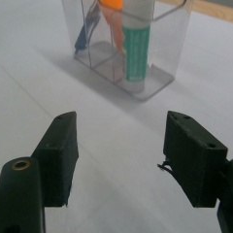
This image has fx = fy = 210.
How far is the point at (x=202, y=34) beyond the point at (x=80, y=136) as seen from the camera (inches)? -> About 4.5in
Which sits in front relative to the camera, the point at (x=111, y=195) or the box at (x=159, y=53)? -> The point at (x=111, y=195)
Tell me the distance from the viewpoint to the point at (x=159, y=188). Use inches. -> About 6.3in
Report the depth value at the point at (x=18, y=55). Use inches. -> About 11.4in
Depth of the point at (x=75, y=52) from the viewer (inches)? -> About 10.6in
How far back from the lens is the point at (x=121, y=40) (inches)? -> About 7.4in
